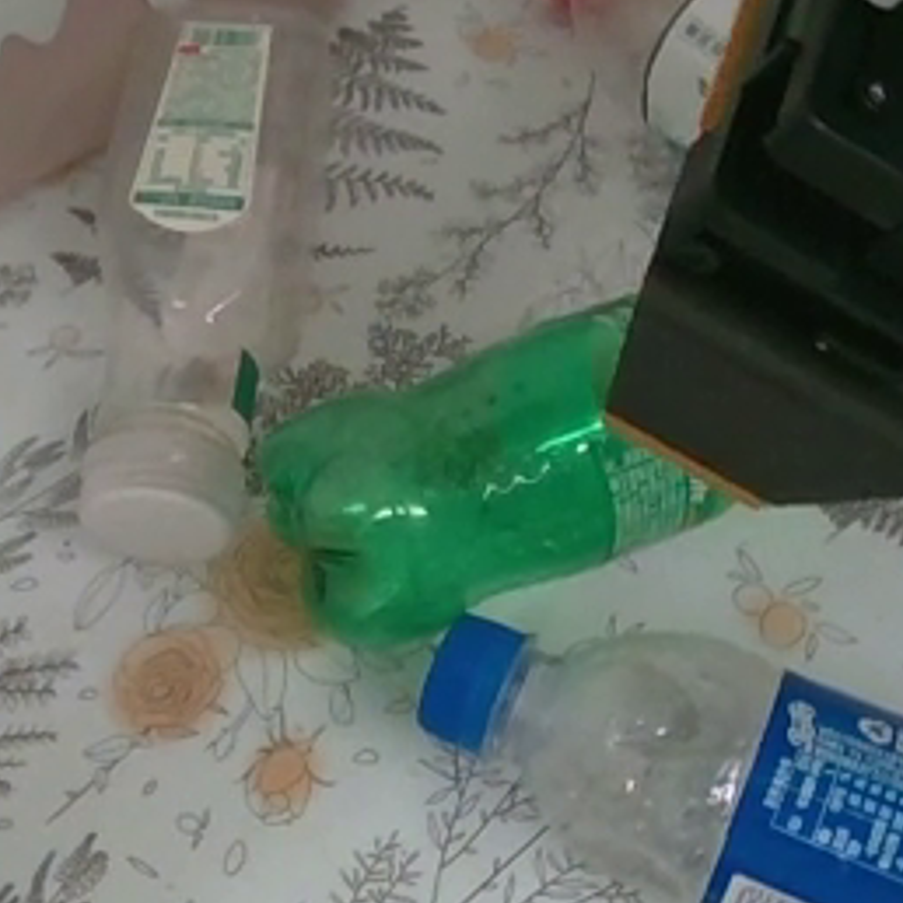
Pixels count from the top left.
- Between the claim that the blue cap seen at (477, 663) is further left than the white cap seen at (159, 484) and the claim that the white cap seen at (159, 484) is further left than the blue cap seen at (477, 663), which is mistaken, the second claim or the first claim?
= the first claim
- Rotate the picture 90 degrees clockwise: which edge, top or bottom, is the white cap seen at (159, 484) now closer to?
= top
- Rejecting the object shown lower in the frame, which of the blue cap seen at (477, 663) or the white cap seen at (159, 484) would be chosen?
= the white cap
